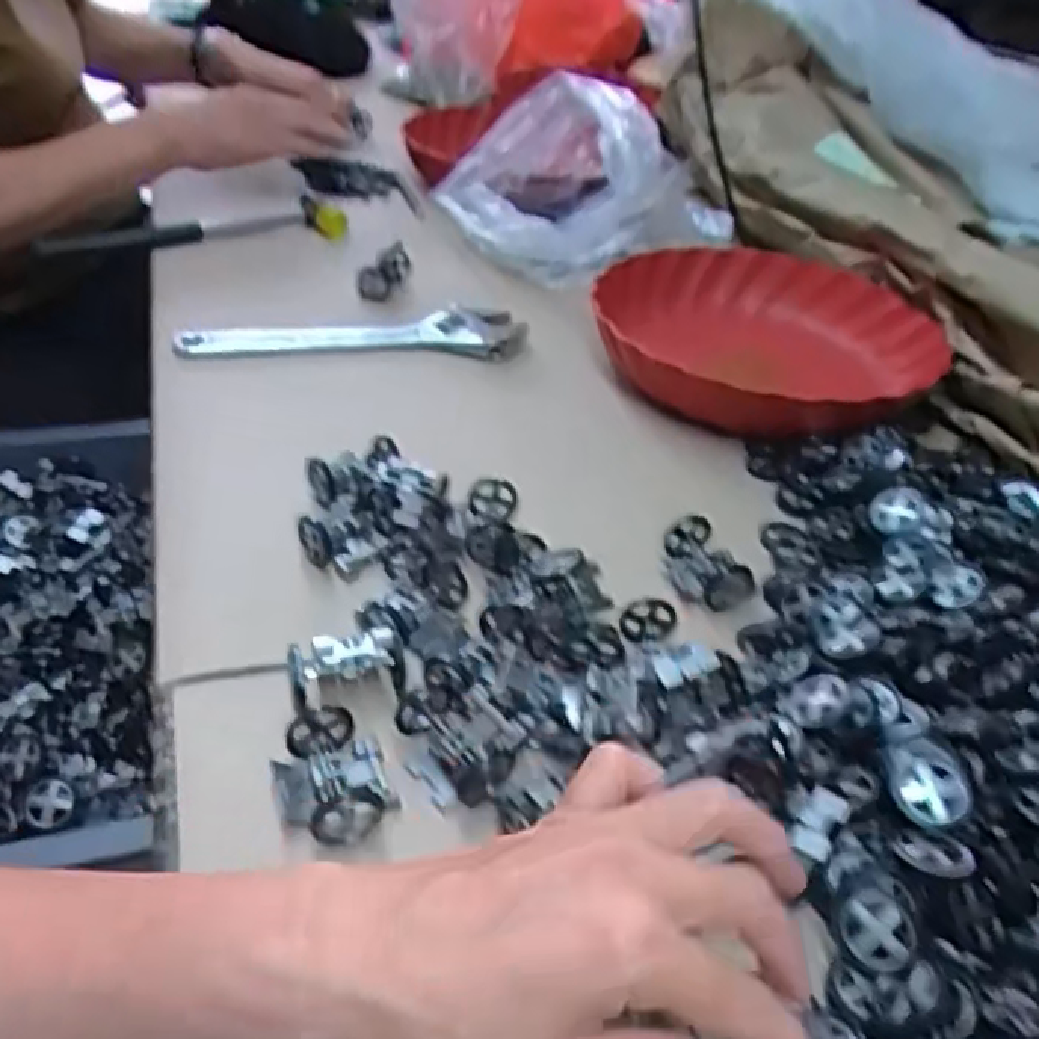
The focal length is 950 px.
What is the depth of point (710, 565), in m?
0.479
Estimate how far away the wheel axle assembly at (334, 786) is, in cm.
36.6
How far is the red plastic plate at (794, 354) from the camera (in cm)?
68.2
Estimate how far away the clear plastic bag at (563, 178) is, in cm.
82.0
